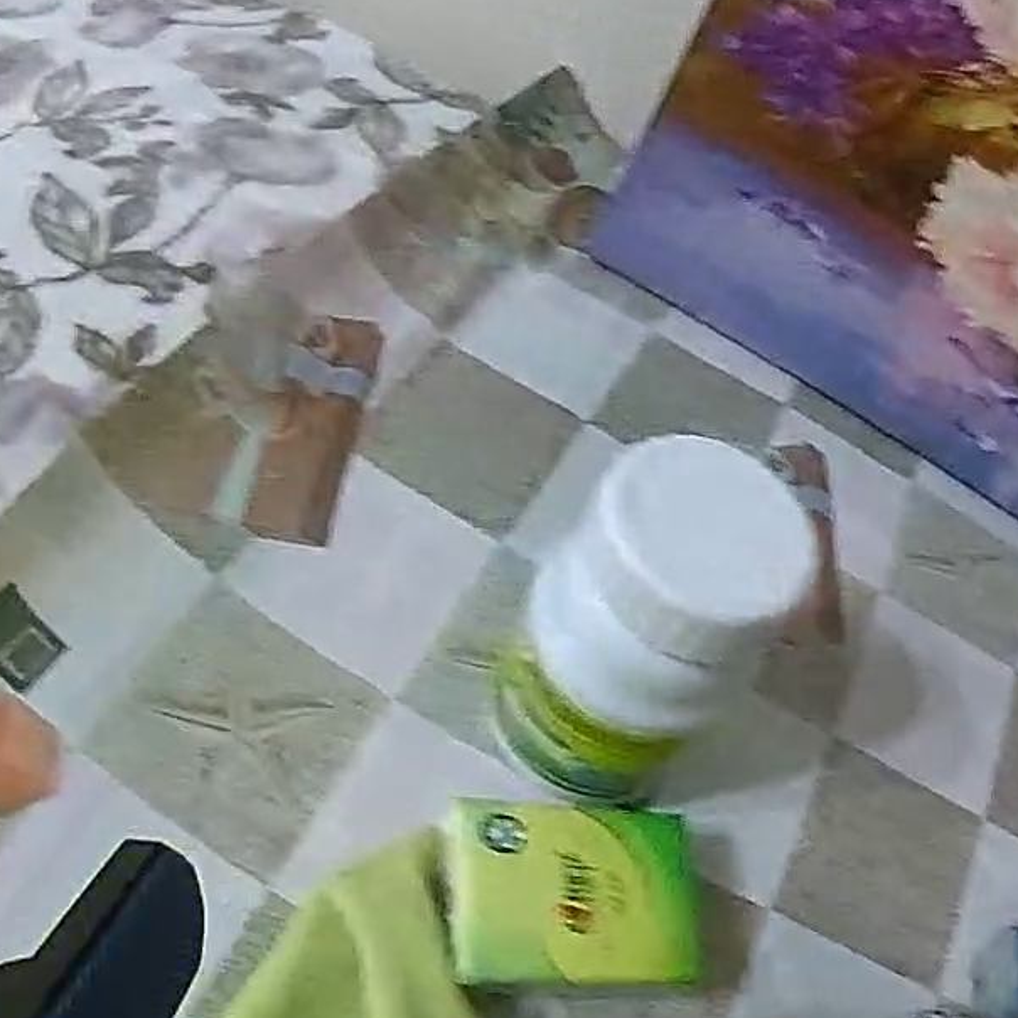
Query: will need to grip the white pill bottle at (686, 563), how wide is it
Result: The white pill bottle at (686, 563): about 5.3 cm.
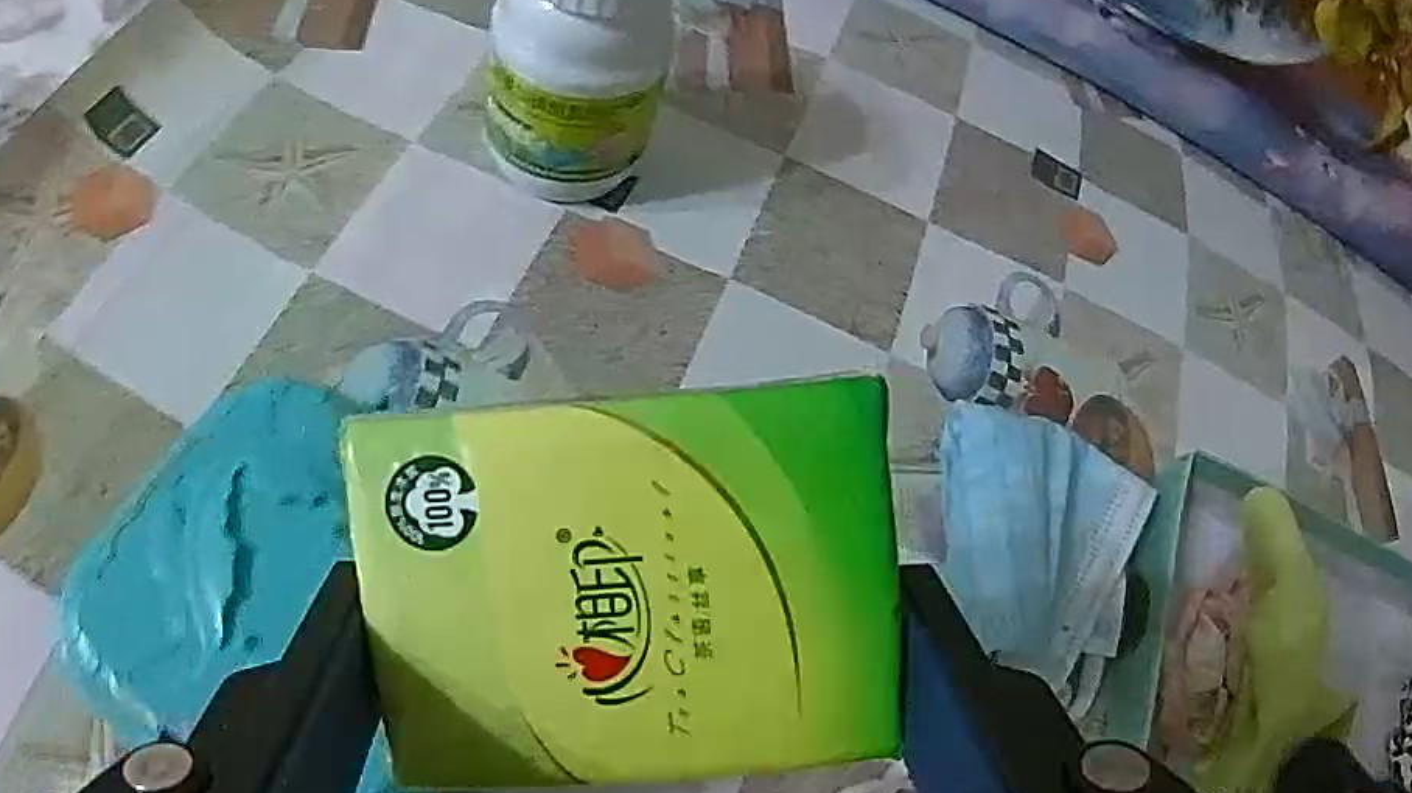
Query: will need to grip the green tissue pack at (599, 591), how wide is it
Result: The green tissue pack at (599, 591): about 6.0 cm.
